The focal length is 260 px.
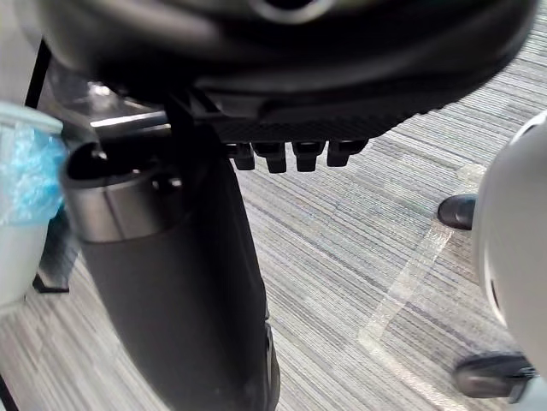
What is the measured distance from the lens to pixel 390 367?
0.525m

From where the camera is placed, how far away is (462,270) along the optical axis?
47.7 cm

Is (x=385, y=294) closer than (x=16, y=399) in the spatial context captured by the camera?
Yes

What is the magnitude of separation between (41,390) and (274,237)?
1.478m

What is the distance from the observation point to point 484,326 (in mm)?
456

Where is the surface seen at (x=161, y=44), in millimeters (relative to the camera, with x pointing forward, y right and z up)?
(39, -18, 25)

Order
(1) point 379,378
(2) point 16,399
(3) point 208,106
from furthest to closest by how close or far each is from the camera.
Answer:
(2) point 16,399, (1) point 379,378, (3) point 208,106

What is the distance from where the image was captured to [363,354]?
0.550m

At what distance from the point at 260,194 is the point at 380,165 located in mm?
305

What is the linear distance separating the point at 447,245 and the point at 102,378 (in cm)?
123.1

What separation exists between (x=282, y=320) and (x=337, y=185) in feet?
1.174

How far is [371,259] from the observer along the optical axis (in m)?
0.551

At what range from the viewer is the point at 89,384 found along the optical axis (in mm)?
996

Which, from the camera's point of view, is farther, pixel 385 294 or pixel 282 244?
pixel 282 244

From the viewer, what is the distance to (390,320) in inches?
20.84

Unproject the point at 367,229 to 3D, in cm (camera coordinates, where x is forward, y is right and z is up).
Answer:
(55.7, 19.1, -4.5)

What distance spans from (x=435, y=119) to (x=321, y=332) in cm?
51.6

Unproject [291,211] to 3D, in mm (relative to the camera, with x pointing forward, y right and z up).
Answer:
(641, 32, -5)

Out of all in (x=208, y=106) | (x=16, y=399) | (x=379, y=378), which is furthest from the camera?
(x=16, y=399)

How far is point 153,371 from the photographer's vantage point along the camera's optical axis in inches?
2.15

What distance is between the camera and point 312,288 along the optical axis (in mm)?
608

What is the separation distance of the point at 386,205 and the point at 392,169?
77 millimetres

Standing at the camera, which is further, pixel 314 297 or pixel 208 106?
pixel 314 297
